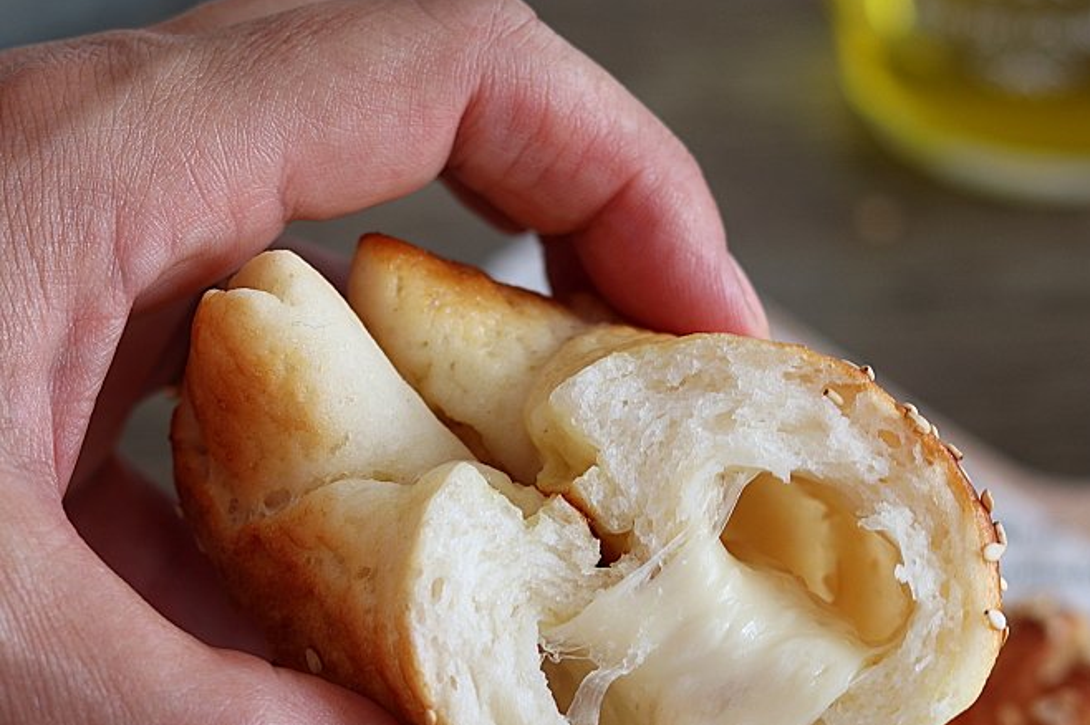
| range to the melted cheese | 30.2 centimeters |
